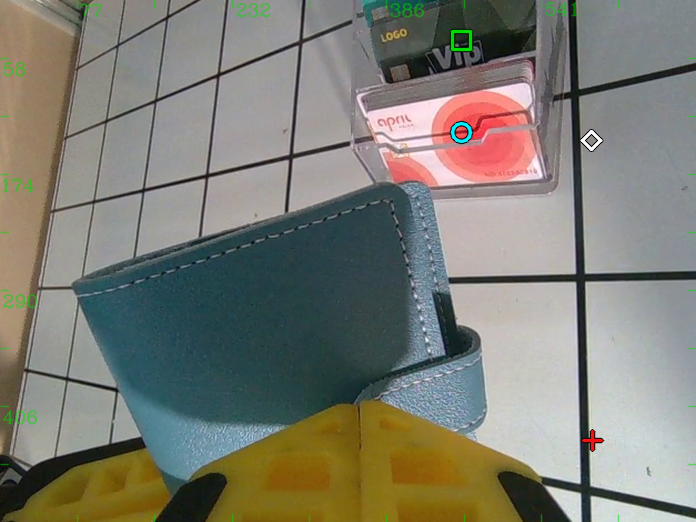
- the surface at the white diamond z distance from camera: 22.7 centimeters
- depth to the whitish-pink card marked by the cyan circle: 22.6 centimeters
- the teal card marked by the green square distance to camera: 22.4 centimeters
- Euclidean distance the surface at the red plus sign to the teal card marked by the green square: 20.6 centimeters
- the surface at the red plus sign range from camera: 20.4 centimeters
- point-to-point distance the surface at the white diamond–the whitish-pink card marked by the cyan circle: 6.8 centimeters
